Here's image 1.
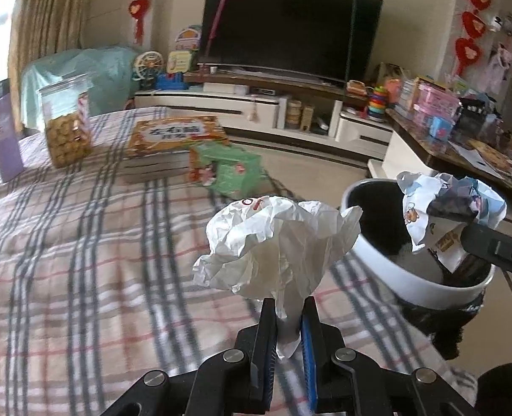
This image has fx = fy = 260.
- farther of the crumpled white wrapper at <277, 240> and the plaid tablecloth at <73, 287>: The plaid tablecloth.
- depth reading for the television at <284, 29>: 1412 millimeters.
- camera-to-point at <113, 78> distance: 1531 millimeters.
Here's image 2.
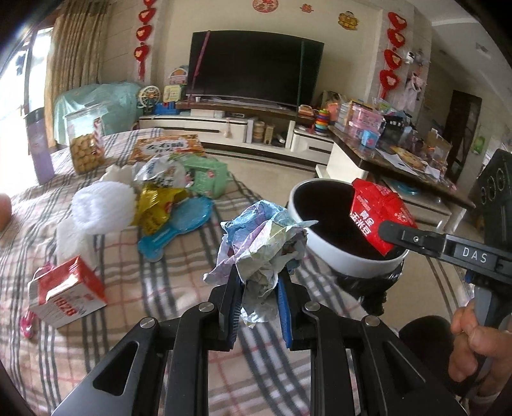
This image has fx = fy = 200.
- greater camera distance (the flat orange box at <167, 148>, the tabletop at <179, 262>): The flat orange box.
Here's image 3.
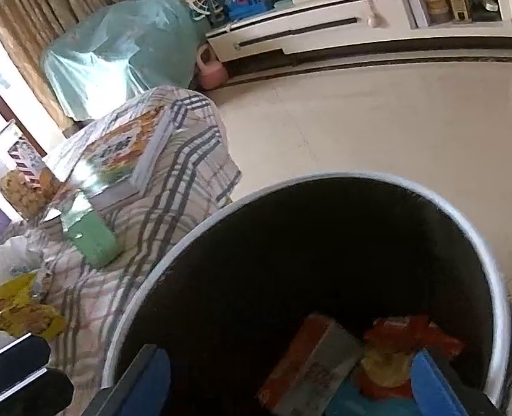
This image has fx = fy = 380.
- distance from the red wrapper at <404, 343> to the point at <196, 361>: 139 millimeters.
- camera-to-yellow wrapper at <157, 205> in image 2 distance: 191 millimeters.
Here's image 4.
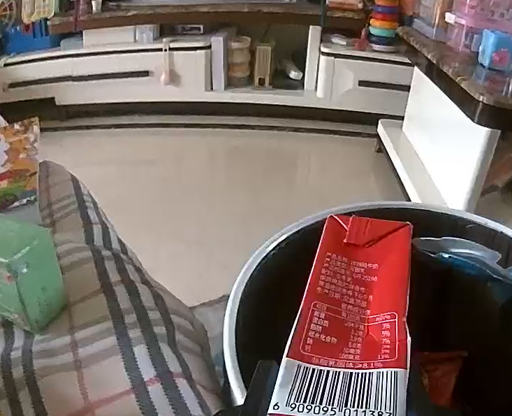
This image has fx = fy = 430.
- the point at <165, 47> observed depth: 1510 millimeters.
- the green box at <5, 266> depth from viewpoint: 185 millimeters.
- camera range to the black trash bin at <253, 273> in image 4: 209 millimeters.
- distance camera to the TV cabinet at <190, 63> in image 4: 1536 millimeters.
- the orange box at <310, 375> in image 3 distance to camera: 259 millimeters.
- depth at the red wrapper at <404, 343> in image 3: 230 millimeters.
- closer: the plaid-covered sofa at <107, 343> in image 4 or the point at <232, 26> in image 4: The plaid-covered sofa at <107, 343> in image 4.
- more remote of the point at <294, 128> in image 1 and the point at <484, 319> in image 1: The point at <294, 128> in image 1.
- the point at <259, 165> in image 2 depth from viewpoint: 1593 millimeters.
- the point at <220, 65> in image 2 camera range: 1305 millimeters.
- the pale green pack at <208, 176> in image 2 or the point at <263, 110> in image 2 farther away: The point at <263, 110> in image 2.
